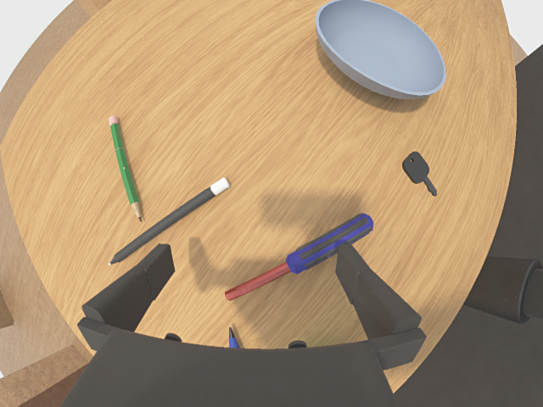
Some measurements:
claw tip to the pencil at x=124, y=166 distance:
14 cm.
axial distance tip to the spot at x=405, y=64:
9 cm.
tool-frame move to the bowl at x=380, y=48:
Right by 13 cm, up by 18 cm, forward by 10 cm.
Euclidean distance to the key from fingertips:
16 cm.
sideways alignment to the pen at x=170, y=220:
Left by 6 cm.
